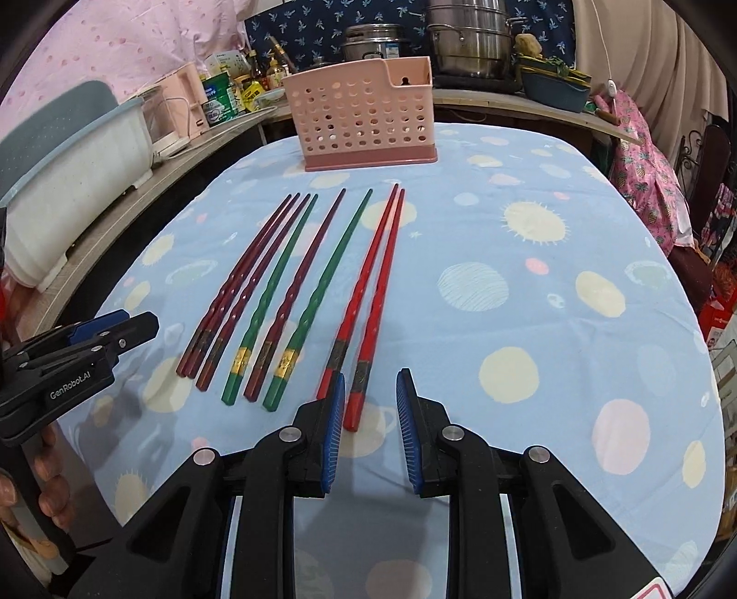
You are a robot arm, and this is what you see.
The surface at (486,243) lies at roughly 21.4 cm from the camera.
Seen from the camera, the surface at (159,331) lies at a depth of 21.1 cm.
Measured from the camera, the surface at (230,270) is 24.6 cm away.
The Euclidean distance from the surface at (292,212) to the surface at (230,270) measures 9.7 cm.
